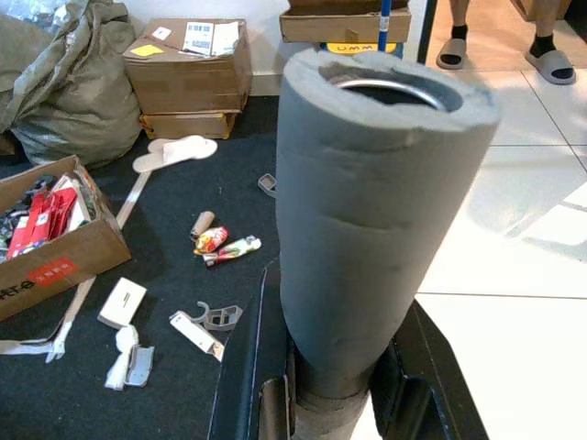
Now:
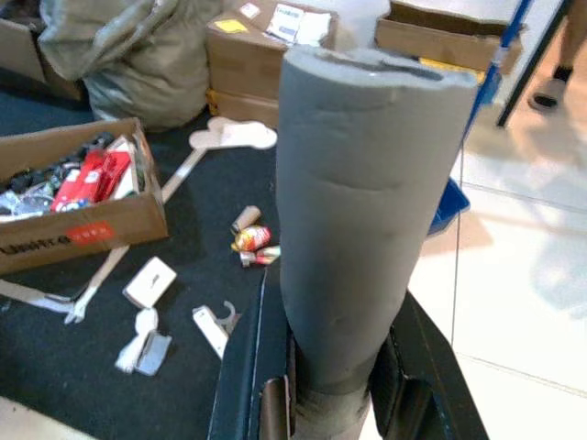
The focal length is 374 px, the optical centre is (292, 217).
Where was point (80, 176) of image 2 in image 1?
[29, 221]
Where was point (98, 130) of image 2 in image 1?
[38, 175]
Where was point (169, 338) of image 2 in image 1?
[152, 348]
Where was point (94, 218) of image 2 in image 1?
[52, 256]
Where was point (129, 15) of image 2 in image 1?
[44, 59]
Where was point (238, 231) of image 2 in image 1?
[197, 236]
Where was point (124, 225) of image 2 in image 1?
[85, 257]
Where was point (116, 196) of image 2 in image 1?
[69, 230]
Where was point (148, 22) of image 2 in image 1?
[63, 63]
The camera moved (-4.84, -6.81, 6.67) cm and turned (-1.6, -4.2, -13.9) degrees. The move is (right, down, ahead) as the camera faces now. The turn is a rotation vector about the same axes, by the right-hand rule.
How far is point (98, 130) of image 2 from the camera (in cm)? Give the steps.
Same point in image 1: (38, 175)
Lens distortion: small
Without the rotation = (38, 175) rotated by (1.6, 4.2, 13.9) degrees = (92, 112)
Parallax in y = 112 - 130 = -18 px
Pixels from centre = 112 - 217 = -105 px
Depth = (focal length × move down - pixels from centre × move ahead) / parallax = (374 × (-6.81) - (-105) × 6.67) / (-18) = (-2546.94 - (-700.35)) / (-18) = -1846.59 / (-18) = 102.6 cm
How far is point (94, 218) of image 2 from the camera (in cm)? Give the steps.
Same point in image 1: (52, 256)
Lens distortion: small
Without the rotation = (52, 256) rotated by (1.6, 4.2, 13.9) degrees = (88, 191)
Parallax in y = 191 - 218 = -27 px
Pixels from centre = 191 - 217 = -26 px
Depth = (focal length × move down - pixels from centre × move ahead) / parallax = (374 × (-6.81) - (-26) × 6.67) / (-27) = (-2546.94 - (-173.42)) / (-27) = -2373.52 / (-27) = 87.9 cm
